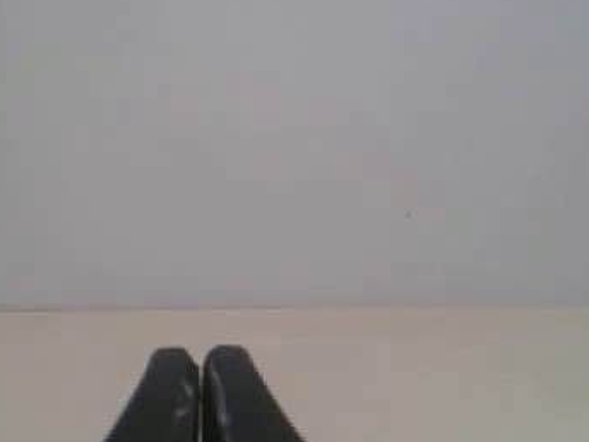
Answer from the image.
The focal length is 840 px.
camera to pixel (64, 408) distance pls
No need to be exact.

approximately 57 cm

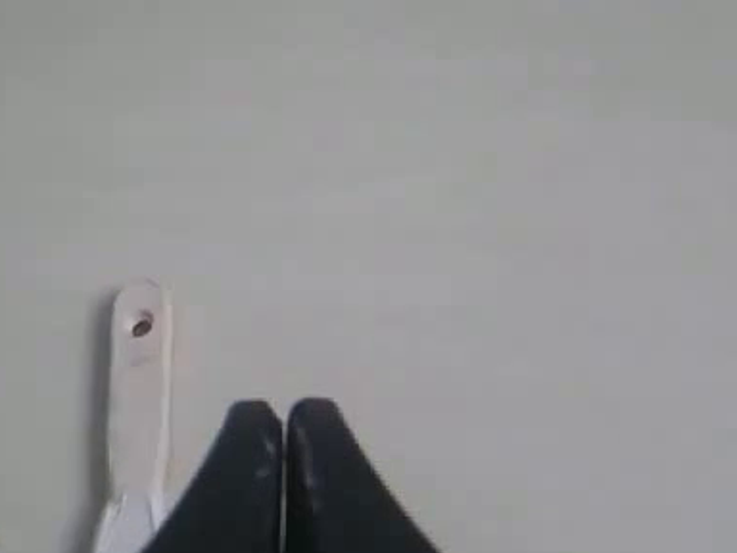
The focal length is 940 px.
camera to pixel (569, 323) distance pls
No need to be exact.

approximately 40 cm

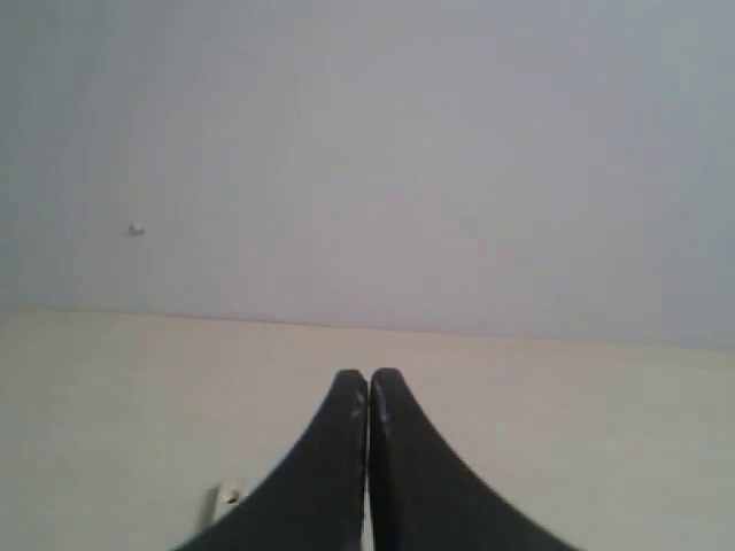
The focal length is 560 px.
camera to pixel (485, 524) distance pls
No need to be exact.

approximately 7 cm

